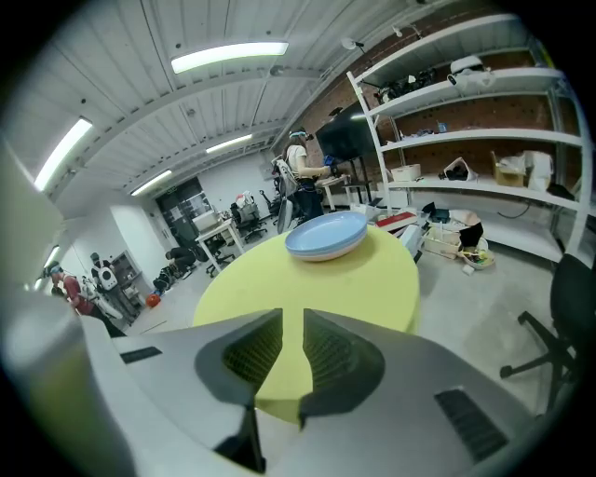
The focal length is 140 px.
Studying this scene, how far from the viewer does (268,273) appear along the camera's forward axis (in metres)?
0.391

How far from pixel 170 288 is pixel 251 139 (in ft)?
15.577

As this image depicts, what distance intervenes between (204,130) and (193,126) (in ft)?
1.323

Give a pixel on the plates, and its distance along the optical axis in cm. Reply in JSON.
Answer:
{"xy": [326, 235], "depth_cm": 44.4}

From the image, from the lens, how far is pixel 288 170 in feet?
4.813

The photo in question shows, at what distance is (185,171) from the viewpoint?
3.660 metres

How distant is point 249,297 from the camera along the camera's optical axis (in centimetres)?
32.2

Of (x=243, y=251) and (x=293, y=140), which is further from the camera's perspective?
(x=243, y=251)

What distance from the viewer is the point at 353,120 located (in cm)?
145.0

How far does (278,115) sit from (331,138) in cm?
235.5

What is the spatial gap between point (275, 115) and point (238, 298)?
176.78 inches

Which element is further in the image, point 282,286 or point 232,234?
point 232,234

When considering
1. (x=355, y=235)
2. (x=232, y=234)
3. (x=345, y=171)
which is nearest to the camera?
(x=355, y=235)

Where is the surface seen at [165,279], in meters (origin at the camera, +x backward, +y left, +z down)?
(-2.632, 3.135, 0.923)

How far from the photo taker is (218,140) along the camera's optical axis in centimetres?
290.5

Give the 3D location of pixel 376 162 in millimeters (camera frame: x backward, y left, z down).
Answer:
(-1929, -1343, -1284)

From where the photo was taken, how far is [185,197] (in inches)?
165.14

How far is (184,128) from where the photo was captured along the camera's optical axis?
189.0 cm
